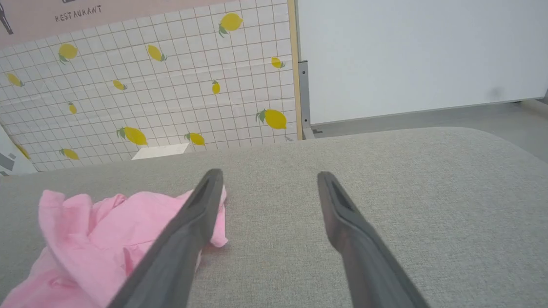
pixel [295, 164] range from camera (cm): 37
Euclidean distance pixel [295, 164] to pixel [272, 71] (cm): 50
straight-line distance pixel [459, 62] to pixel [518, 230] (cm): 95
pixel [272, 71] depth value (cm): 78
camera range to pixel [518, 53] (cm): 93
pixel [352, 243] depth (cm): 8
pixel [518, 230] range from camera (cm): 24
